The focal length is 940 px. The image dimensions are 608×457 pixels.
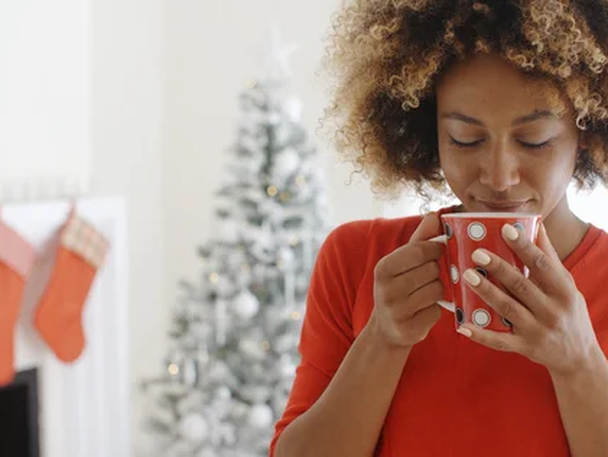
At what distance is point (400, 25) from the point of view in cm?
110

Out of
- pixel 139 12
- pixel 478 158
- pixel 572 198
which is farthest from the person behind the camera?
pixel 139 12

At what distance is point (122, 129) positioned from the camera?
3662 millimetres

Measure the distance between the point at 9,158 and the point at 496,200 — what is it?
2.20 m

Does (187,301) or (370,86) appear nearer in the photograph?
(370,86)

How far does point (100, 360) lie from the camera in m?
3.23

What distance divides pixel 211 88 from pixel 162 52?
0.28 metres

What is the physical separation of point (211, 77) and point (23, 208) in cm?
125

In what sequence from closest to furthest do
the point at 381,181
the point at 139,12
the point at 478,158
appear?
the point at 478,158 < the point at 381,181 < the point at 139,12

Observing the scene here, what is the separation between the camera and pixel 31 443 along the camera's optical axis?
9.98ft

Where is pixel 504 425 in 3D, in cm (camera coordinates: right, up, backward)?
(22, -21, -101)

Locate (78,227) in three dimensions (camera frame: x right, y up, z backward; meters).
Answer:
(-0.70, 0.00, -2.94)

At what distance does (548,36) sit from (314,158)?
97.4 inches

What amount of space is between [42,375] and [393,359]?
228 cm

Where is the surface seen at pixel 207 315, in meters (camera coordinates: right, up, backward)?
(-0.31, -0.28, -3.02)

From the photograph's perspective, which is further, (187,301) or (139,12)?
(139,12)

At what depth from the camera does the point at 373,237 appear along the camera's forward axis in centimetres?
115

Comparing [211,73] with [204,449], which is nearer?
[204,449]

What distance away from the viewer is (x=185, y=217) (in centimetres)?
392

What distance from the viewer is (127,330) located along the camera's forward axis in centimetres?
360

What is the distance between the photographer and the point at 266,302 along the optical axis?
9.98 ft

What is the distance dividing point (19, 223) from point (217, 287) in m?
0.63

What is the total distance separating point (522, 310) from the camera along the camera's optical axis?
886 millimetres
